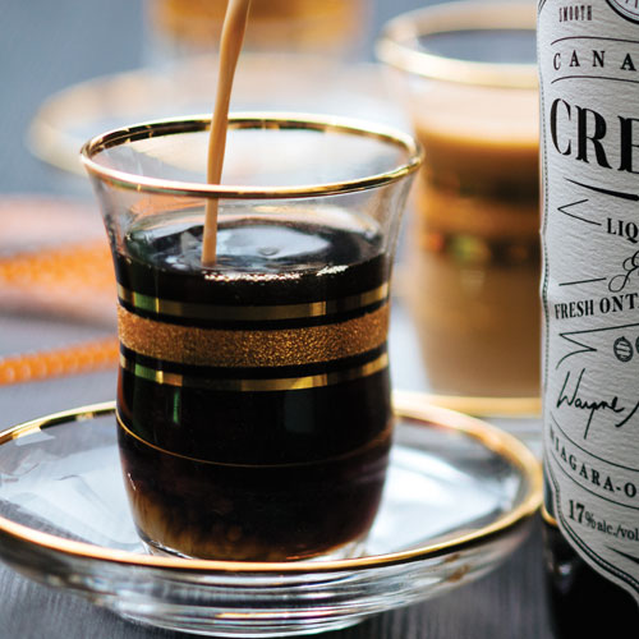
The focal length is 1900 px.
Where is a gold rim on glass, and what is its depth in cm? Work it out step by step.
Pixel: (262, 125)
Opposite edges: (81, 156), (421, 153)
Apparent size = √((421 − 81)² + (156 − 153)²) = 340 px
Real size ≈ 6.5 cm
Distance from the camera = focal length × real size ÷ apparent size = 1900 × 6.5 ÷ 340 = 36.3 cm
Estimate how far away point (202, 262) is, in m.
0.35
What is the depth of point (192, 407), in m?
0.35
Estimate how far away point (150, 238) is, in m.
0.35
